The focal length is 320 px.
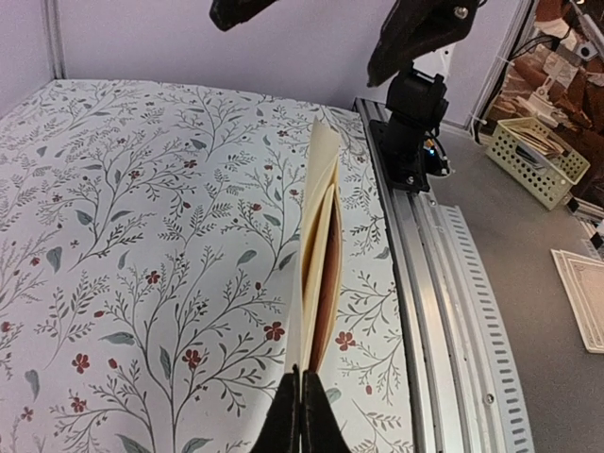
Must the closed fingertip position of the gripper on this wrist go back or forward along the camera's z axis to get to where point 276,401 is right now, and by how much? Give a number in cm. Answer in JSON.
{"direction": "back", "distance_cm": 1.9}

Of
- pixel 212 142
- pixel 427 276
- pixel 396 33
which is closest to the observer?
pixel 396 33

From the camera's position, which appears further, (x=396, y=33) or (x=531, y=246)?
(x=531, y=246)

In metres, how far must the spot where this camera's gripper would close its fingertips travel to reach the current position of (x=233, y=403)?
0.155

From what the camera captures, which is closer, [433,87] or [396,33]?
[396,33]

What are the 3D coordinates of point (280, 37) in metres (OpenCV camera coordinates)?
(-0.037, -0.370, 0.572)

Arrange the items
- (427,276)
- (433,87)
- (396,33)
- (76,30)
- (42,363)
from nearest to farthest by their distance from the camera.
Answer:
(396,33) → (42,363) → (427,276) → (433,87) → (76,30)

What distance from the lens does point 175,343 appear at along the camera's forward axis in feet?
0.779

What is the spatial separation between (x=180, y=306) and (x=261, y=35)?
0.544 meters

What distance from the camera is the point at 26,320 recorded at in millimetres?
211

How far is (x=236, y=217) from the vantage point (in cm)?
35.1

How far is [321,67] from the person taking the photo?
615 mm

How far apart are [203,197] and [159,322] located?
162mm

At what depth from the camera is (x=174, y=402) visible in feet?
0.668

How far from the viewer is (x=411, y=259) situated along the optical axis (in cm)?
35.3

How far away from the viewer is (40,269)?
0.817ft

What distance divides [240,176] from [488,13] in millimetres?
603

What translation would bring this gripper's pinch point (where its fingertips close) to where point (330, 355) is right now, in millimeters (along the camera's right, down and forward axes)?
(26, 61, 163)

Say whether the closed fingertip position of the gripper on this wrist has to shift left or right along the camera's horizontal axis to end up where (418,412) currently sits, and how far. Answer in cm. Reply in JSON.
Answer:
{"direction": "right", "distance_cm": 10.2}

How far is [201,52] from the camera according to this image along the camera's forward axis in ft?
1.941

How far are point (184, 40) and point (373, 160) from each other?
1.517 feet

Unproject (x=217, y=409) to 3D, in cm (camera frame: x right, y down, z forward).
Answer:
(-6.1, 14.0, 20.8)

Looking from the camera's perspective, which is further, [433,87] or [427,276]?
[433,87]

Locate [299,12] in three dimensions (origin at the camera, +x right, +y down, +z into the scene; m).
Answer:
(0.001, -0.406, 0.535)

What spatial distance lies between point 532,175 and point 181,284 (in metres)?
0.643

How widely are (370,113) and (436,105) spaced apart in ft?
0.736

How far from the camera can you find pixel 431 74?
1.298 feet
